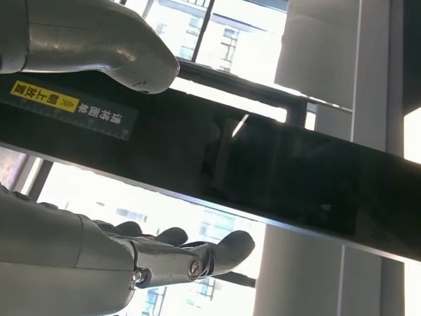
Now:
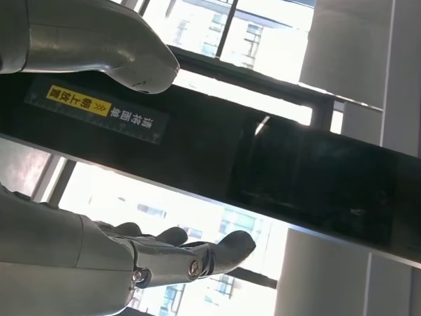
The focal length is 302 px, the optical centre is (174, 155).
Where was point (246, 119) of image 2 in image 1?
[219, 115]
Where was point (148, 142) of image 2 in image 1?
[117, 139]
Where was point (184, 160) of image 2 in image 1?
[155, 156]
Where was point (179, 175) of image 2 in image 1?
[150, 172]
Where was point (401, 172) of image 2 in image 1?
[368, 165]
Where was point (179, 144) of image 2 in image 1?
[150, 140]
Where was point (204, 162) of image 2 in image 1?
[176, 158]
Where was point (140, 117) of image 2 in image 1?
[109, 113]
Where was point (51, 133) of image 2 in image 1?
[15, 130]
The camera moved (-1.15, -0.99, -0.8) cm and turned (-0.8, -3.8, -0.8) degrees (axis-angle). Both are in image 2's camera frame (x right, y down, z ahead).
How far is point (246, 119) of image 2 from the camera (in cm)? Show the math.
Same point in image 1: (219, 115)
Lens distortion: small
Without the rotation = (219, 115) rotated by (0.8, 3.8, 0.8) degrees = (240, 111)
Parallax in y = 111 - 119 = -8 px, too small to triangulate
Estimated depth ~ 39.2 cm
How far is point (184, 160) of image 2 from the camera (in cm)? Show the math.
Same point in image 1: (155, 156)
Lens distortion: small
Without the rotation = (155, 156) rotated by (0.8, 3.8, 0.8) degrees = (175, 152)
Parallax in x = 175 - 184 = -9 px, too small to triangulate
Estimated depth ~ 38.2 cm
